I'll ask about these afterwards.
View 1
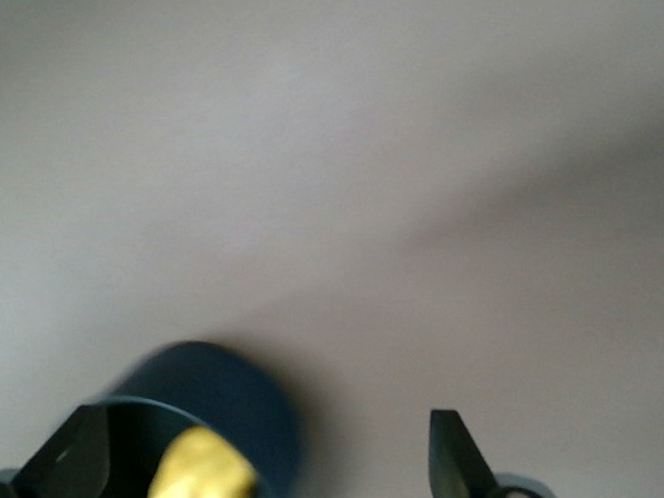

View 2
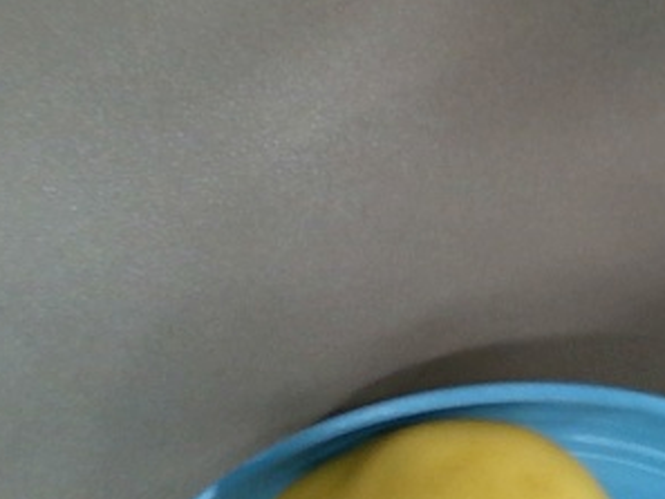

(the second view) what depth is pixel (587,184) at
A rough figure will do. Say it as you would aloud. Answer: one hundred sixty-six millimetres
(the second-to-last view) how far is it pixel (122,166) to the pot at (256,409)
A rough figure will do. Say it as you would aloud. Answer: one hundred ninety-three millimetres
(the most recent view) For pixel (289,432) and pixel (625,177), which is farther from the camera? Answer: pixel (289,432)
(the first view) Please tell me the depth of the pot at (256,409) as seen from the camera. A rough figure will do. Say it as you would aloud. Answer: three hundred seventy millimetres
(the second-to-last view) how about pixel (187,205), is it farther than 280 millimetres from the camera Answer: yes
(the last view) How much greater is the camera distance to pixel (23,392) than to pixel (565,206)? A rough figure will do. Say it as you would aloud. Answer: thirty-three millimetres
